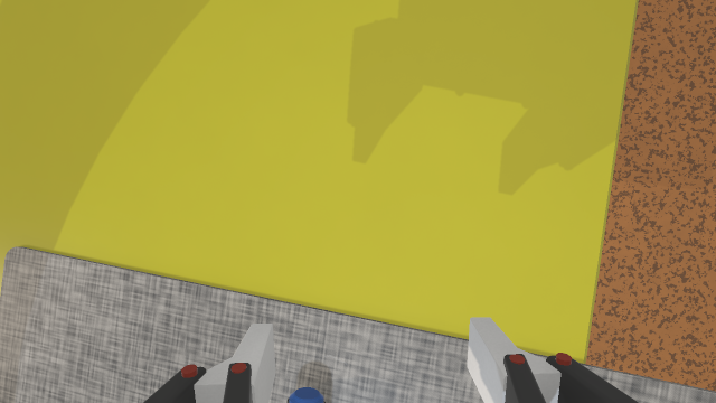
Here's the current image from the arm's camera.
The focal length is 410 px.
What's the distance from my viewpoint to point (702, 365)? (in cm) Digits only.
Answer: 98.8
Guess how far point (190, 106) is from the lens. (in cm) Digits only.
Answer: 27.7
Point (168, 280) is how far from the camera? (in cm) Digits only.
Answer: 27.7
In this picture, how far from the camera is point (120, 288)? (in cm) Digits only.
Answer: 28.4
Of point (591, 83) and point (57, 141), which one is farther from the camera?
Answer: point (57, 141)
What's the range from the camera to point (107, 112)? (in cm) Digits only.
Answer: 29.0
